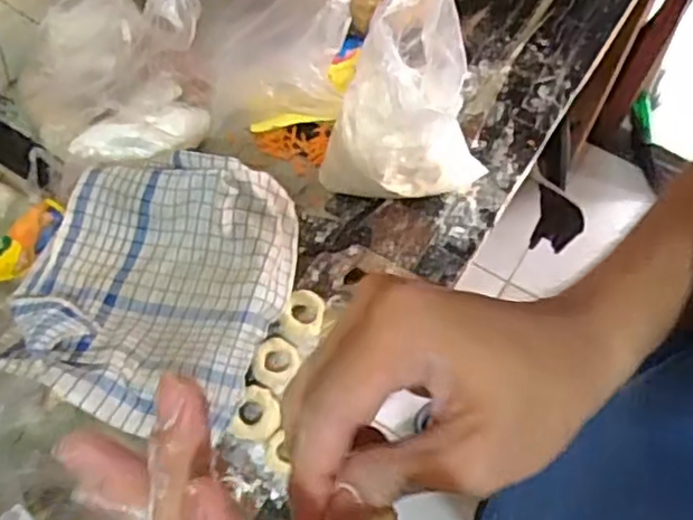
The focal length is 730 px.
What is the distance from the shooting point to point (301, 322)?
71.0 cm

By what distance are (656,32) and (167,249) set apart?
3.627 feet

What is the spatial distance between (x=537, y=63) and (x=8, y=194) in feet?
1.975

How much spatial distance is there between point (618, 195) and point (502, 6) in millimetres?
767

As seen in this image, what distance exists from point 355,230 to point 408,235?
0.185ft

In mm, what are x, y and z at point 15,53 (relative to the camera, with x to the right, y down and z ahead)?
(-379, -237, 843)

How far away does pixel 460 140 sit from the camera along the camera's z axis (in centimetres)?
78.6

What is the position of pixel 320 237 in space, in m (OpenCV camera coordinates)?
(-0.027, -0.024, 0.771)

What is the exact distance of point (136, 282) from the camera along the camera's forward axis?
26.32 inches

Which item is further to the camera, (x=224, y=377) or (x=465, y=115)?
(x=465, y=115)

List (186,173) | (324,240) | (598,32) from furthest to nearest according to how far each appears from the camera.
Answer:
(598,32) → (324,240) → (186,173)

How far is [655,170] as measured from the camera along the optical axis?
1618 millimetres

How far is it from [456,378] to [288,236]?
465 mm

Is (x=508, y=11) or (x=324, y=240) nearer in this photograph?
(x=324, y=240)

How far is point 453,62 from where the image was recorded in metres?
0.657

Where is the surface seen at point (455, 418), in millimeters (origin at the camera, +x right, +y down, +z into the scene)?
(37, 54, 244)

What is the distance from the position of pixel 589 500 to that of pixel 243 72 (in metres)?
0.575

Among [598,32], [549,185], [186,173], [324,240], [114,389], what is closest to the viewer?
[114,389]

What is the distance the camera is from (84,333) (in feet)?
2.017

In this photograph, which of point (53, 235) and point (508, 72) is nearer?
point (53, 235)

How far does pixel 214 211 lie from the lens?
0.658m

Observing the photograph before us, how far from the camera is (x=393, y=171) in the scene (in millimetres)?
695

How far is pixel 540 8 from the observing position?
2.871 ft
